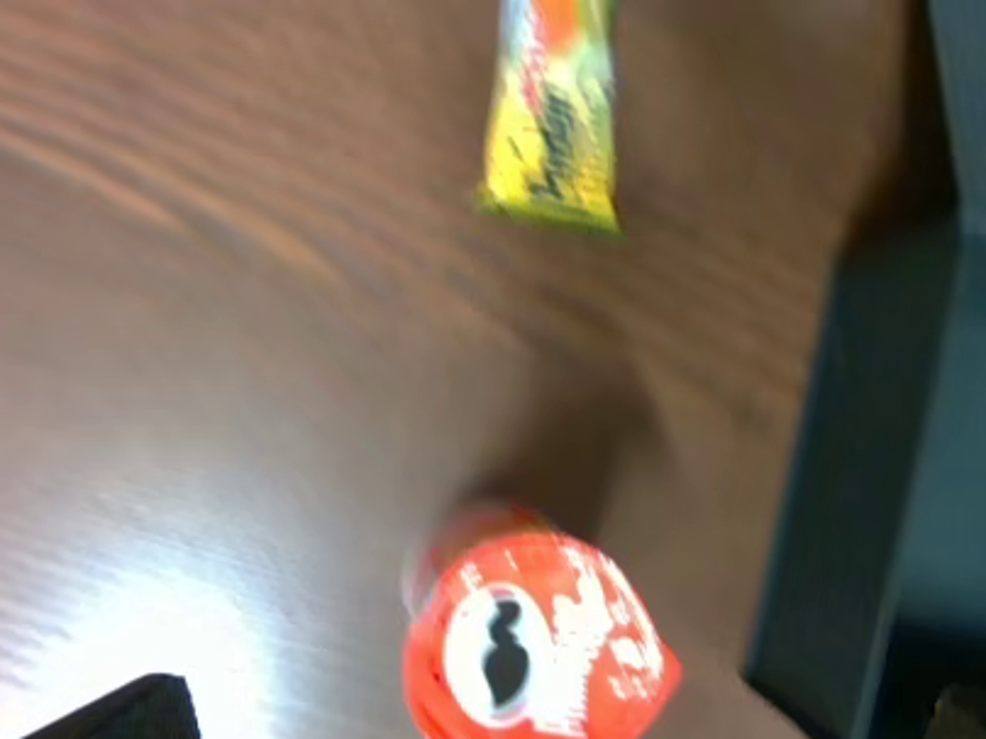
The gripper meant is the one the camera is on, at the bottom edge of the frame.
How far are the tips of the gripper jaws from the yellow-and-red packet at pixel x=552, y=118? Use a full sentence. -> Distance from the claw tips to the yellow-and-red packet at pixel x=552, y=118 is estimated at 9.6 in.
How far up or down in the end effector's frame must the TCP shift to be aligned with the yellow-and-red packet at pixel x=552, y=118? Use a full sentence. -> For the arm to point straight at the yellow-and-red packet at pixel x=552, y=118, its up/down shift in the gripper frame is 2.0 in up.
